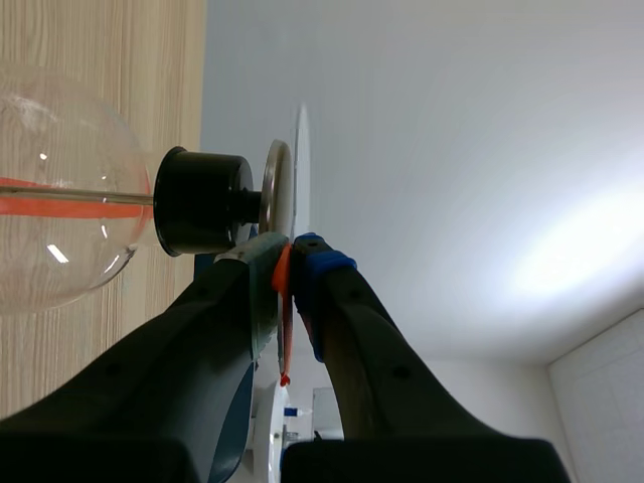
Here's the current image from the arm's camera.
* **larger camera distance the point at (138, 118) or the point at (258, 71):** The point at (258, 71)
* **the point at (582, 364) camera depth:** 2.29 m
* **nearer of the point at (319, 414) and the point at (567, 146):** The point at (567, 146)
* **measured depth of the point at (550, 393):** 2.51 m
